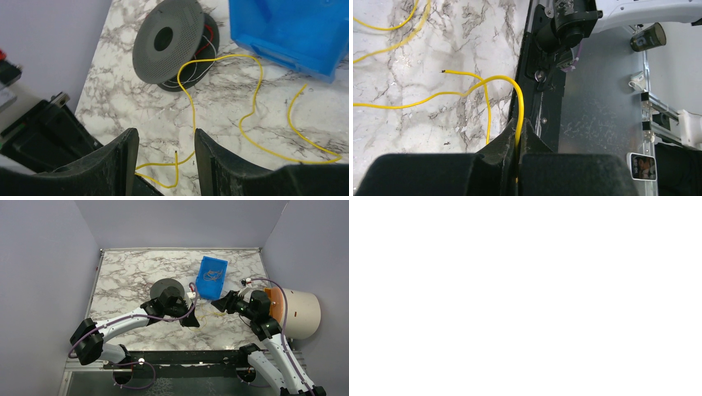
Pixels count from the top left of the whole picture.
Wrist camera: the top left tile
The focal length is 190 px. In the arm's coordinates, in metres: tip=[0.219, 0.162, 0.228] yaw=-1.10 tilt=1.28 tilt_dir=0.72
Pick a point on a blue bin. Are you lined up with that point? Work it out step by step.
Blue bin: pixel (294, 31)
Where the gripper would land if it went straight down: (254, 151)
Gap right in the picture: about 0.089 m
Gap up in the picture: about 0.179 m
Picture right, in the arm's axes = (cos(yaw), sin(yaw)) = (cos(-1.10), sin(-1.10)) = (0.454, -0.891)
Picture up, in the arm's axes = (-sin(yaw), cos(yaw)) = (0.891, 0.454)
Move = gap right * picture right + gap up * picture up = 0.089 * (0.454, -0.891) + 0.179 * (0.891, 0.454) = (0.200, 0.002) m
New position = tip + move = (0.219, 0.162) + (0.200, 0.002) = (0.419, 0.164) m
Length of the move = sqrt(0.200^2 + 0.002^2) = 0.200 m
Lined up (within 0.02 m)? 0.200 >= 0.02, so no
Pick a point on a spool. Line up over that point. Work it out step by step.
Spool: pixel (170, 42)
Where the gripper would land if it went straight down: (254, 151)
Gap right in the picture: about -0.130 m
Gap up in the picture: about 0.237 m
Picture right, in the arm's axes = (cos(yaw), sin(yaw)) = (cos(-1.10), sin(-1.10)) = (0.454, -0.891)
Picture up, in the arm's axes = (-sin(yaw), cos(yaw)) = (0.891, 0.454)
Move = gap right * picture right + gap up * picture up = -0.130 * (0.454, -0.891) + 0.237 * (0.891, 0.454) = (0.152, 0.223) m
New position = tip + move = (0.219, 0.162) + (0.152, 0.223) = (0.371, 0.385) m
Length of the move = sqrt(0.152^2 + 0.223^2) = 0.270 m
Lined up to begin with (within 0.02 m)? 0.270 >= 0.02, so no
